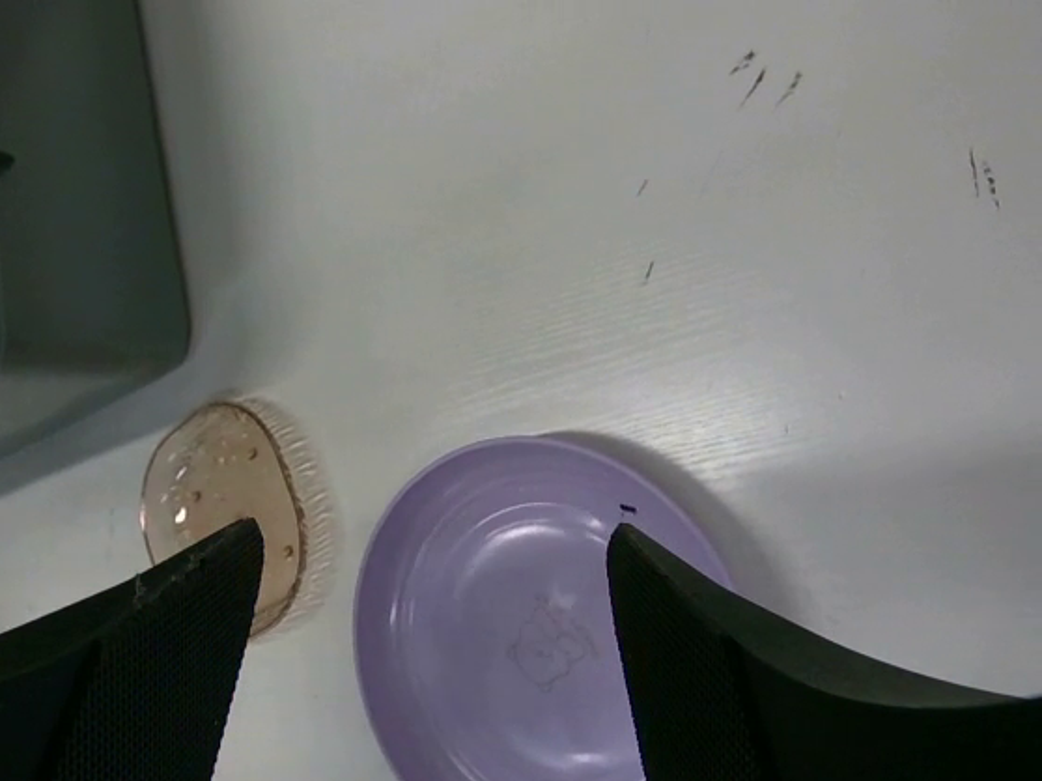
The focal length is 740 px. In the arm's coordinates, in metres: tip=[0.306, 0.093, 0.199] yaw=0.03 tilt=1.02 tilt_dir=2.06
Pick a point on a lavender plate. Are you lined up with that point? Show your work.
Lavender plate: at (484, 630)
Spot straight below the gripper: (710, 492)
Error right in the image ≈ -0.108 m
Error up in the image ≈ -0.072 m
Image right, in the arm's axes = (cos(yaw), sin(yaw)) = (cos(0.03), sin(0.03)) = (1.000, 0.030)
Image up, in the arm's axes = (-sin(yaw), cos(yaw)) = (-0.030, 1.000)
Move = error right × image right + error up × image up = -0.108 × (1.000, 0.030) + (-0.072) × (-0.030, 1.000) = (-0.106, -0.075) m
New position = tip + move = (0.306, 0.093) + (-0.106, -0.075) = (0.200, 0.018) m
Distance to move = √((-0.106)² + (-0.075)²) = 0.130 m
Lined up (within 0.02 m)? 0.130 ≥ 0.02, so no
